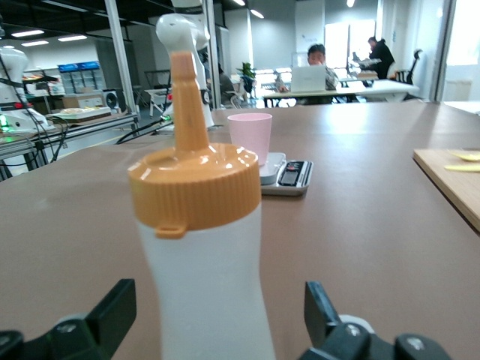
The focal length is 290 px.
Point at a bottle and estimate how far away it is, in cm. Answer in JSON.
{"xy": [196, 189], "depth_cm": 9.0}
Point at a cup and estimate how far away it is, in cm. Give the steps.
Pixel: (250, 129)
Edges: (231, 137), (269, 139)
Span in the image = √((269 - 231)² + (139 - 137)²) = 38 px
Physical span ≈ 6.4 cm
Distance from the camera = focal length · physical span / span in the image = 290 · 6.4 / 38 = 48.8 cm
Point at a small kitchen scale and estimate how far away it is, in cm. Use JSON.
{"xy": [283, 178], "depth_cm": 49.0}
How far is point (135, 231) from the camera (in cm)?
39.2
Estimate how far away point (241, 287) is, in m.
0.111
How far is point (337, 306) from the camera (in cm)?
24.4
